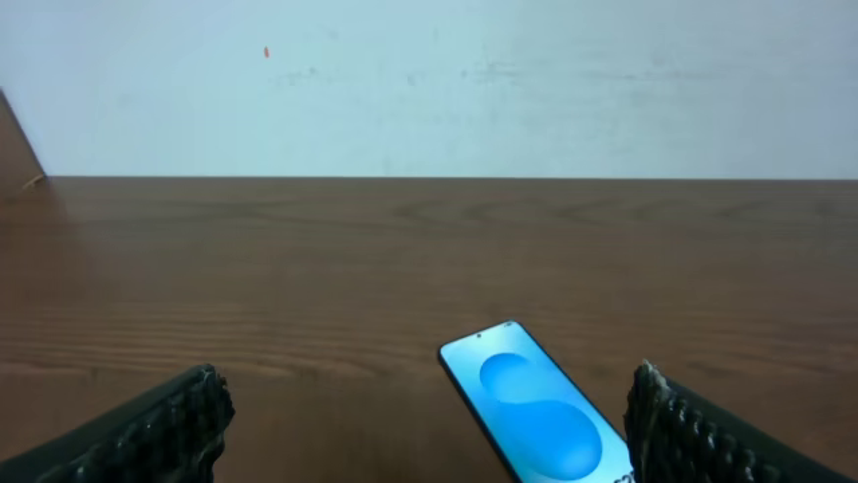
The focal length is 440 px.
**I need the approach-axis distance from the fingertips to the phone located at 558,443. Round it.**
12 centimetres ahead.

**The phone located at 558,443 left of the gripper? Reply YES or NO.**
NO

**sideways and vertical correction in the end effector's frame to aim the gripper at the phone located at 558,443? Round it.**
It's 8 centimetres right and 16 centimetres down.

